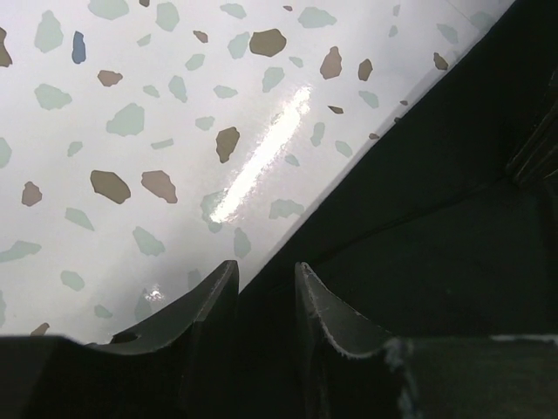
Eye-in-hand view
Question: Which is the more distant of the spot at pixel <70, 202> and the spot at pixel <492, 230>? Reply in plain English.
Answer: My answer is the spot at pixel <492, 230>.

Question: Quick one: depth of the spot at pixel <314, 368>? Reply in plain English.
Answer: 73 mm.

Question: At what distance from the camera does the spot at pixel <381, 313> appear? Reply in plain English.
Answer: Around 176 mm.

